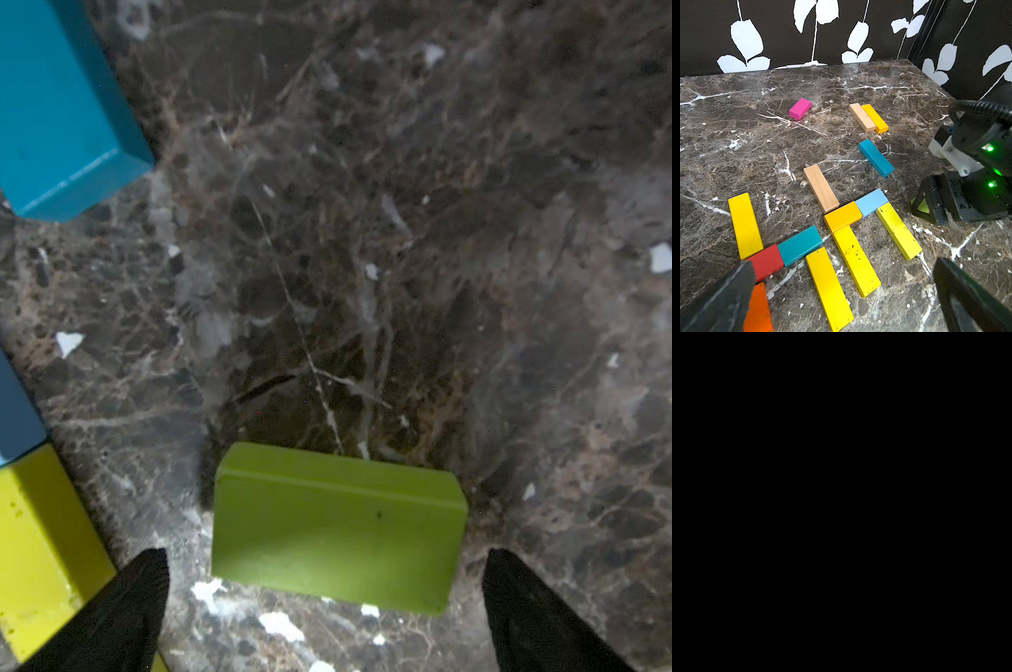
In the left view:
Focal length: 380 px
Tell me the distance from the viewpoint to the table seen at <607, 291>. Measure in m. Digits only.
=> 0.090
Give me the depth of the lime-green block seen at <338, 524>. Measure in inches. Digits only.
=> 3.5
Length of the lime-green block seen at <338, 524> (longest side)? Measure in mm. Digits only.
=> 59
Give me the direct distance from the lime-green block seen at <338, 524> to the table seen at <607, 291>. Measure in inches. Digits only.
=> 3.2
